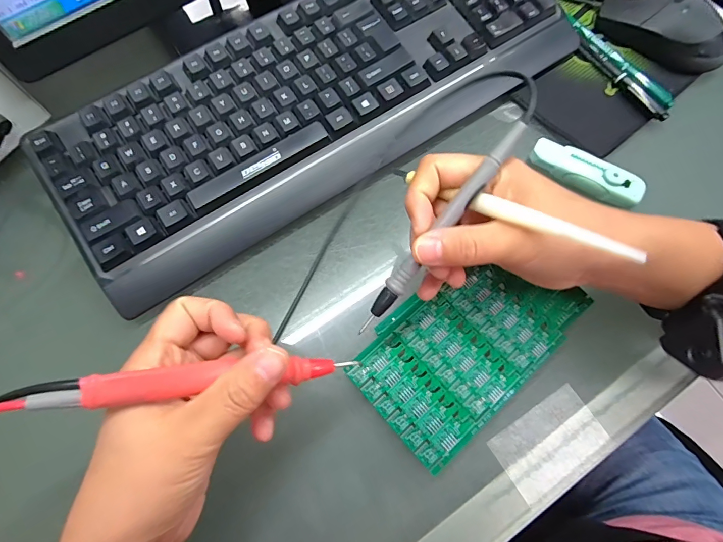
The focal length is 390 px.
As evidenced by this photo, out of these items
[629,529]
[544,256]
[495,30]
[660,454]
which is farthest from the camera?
[660,454]

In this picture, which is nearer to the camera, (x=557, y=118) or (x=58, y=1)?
(x=58, y=1)

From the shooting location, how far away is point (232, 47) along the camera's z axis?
0.31 m

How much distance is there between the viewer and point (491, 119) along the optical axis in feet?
1.12

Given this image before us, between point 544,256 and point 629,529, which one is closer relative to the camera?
point 544,256

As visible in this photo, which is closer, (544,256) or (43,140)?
(544,256)

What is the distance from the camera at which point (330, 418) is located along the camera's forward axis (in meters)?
0.26

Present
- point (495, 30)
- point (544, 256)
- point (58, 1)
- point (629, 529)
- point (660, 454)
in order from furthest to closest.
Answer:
1. point (660, 454)
2. point (629, 529)
3. point (495, 30)
4. point (58, 1)
5. point (544, 256)

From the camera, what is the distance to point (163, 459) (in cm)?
16.5

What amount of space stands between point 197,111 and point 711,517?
0.63 m

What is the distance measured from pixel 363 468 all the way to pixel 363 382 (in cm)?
5.6

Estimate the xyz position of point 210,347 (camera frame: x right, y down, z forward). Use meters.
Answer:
(-0.085, 0.043, 0.219)

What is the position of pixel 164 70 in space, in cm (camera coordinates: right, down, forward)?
(-15.2, -15.5, 30.2)

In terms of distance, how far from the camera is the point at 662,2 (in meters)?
0.34

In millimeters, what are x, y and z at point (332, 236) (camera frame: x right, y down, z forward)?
(-23, -27, 304)

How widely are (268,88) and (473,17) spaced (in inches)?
7.36

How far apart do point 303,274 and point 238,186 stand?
80 mm

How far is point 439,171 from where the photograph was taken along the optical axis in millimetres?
219

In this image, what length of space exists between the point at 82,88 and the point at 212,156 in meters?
0.20

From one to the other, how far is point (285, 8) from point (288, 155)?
0.13 meters

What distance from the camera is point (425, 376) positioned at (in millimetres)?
262

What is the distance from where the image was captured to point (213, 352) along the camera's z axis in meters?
0.22

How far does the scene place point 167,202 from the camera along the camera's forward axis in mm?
280
